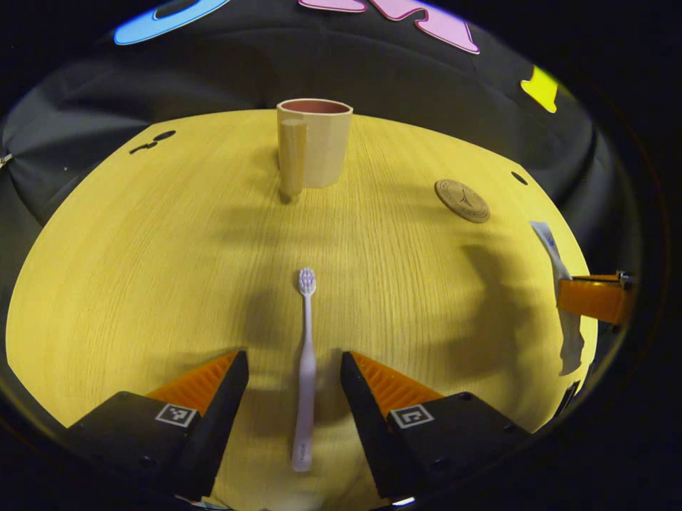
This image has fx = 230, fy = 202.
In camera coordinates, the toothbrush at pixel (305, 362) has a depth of 13.1 cm.
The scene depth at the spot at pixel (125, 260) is 14.7 cm.
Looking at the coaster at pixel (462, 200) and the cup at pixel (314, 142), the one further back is the coaster.
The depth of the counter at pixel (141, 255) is 15.4 cm.
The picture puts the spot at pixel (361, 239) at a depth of 20.9 cm.
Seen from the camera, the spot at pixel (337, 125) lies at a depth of 18.2 cm.
